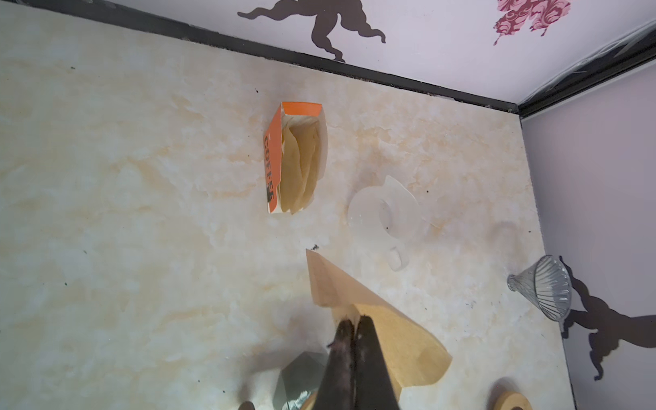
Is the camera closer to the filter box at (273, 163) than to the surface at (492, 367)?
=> Yes.
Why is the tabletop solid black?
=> The tabletop isn't black; it's a cream color with tan marbled patches.
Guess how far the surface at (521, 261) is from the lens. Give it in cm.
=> 57.6 cm.
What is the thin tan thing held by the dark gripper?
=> A paper coffee filter
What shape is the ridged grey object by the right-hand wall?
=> It is cone-shaped, flaring from a narrow end to a wide one.
